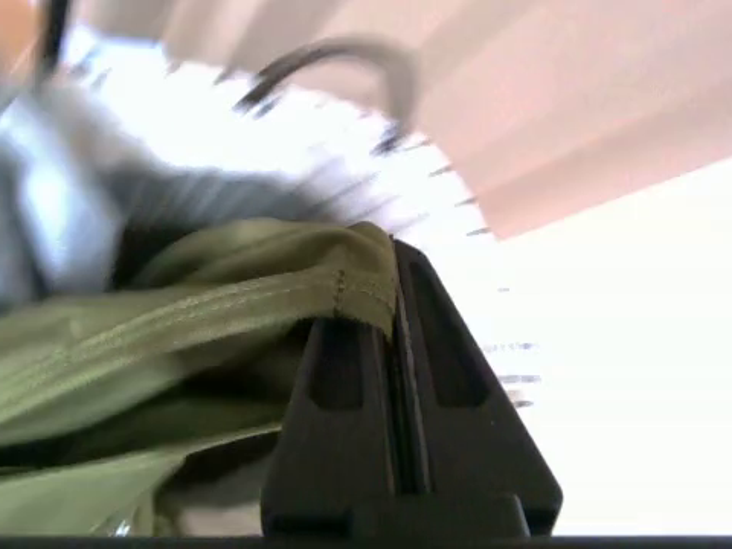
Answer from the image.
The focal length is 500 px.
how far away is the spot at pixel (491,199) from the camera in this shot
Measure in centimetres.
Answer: 89.3
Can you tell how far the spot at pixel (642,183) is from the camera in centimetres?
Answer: 71.8
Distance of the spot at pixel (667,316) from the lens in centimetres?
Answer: 66.9
